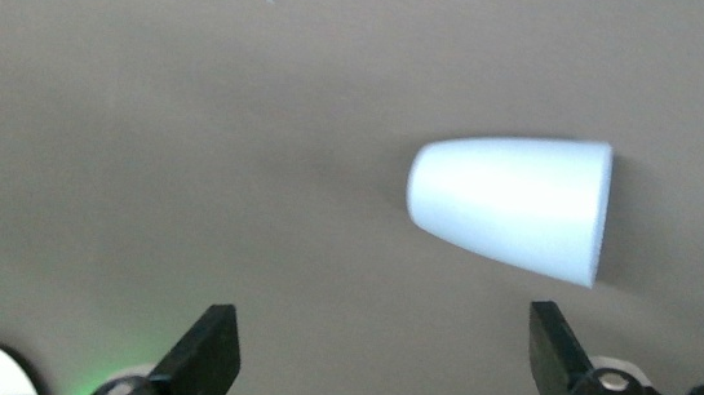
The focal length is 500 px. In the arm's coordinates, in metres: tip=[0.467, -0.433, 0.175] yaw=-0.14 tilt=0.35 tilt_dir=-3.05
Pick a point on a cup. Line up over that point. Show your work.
Cup: at (516, 205)
Spot straight below the gripper: (477, 216)
Offset right in the picture ≈ 0.023 m
Offset up in the picture ≈ 0.008 m
Picture right, in the arm's axes = (cos(yaw), sin(yaw)) = (cos(-0.14), sin(-0.14)) = (0.990, -0.140)
Picture up, in the arm's axes = (-sin(yaw), cos(yaw)) = (0.140, 0.990)
Move = offset right · picture right + offset up · picture up = 0.023 · (0.990, -0.140) + 0.008 · (0.140, 0.990) = (0.024, 0.005) m
Goal = tip + move = (0.467, -0.433) + (0.024, 0.005) = (0.491, -0.428) m
Distance to move = √(0.024² + 0.005²) = 0.025 m
Lined up before the move (within 0.02 m)? 0.025 ≥ 0.02, so no
